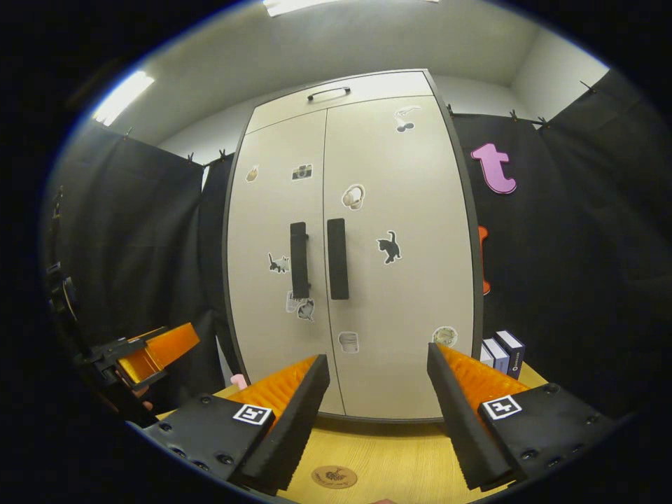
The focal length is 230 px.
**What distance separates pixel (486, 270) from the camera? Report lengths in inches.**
Looks like 27.9 inches.

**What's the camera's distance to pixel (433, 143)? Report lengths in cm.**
34.5 centimeters, roughly.

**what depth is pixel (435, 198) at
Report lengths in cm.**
I'd estimate 33.7 centimeters.

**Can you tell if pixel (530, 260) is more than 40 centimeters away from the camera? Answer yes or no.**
Yes

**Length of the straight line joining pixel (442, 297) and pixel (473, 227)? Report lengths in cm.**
I get 14.3 centimeters.

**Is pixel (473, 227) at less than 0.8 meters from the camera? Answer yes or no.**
Yes

